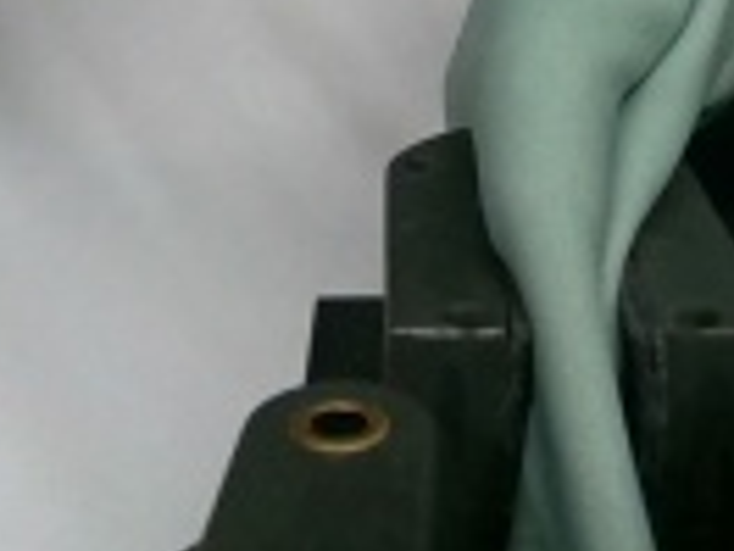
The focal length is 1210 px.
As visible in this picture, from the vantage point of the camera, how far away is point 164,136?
0.19 m

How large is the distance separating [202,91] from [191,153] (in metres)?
0.01

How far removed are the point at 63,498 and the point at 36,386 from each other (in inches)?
0.63

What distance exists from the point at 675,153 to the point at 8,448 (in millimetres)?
105

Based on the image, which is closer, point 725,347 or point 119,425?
point 725,347

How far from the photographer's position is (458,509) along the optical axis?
0.266 ft

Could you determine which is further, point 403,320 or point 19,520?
point 19,520

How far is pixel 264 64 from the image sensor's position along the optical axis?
0.635ft

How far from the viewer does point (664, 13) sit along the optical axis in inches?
3.54

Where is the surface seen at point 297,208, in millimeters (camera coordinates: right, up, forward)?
(-10, 10, 182)

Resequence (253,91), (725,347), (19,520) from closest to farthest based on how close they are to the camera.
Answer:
(725,347) → (19,520) → (253,91)

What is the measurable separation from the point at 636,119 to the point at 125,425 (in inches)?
3.81

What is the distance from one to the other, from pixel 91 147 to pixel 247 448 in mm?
123

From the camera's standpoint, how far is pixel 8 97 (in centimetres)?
18.7

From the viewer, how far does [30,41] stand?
0.19 m

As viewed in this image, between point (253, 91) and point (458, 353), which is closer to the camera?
point (458, 353)

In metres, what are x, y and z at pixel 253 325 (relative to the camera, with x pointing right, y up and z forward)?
(-0.016, -0.007, 0.173)

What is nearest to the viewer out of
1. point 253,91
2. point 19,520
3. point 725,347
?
point 725,347

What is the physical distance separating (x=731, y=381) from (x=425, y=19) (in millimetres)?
134

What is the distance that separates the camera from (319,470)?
0.07m

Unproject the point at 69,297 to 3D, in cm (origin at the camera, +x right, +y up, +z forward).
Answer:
(-4.1, -0.3, 17.2)

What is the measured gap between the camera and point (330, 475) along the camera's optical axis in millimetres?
68

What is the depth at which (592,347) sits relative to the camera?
8.0 cm
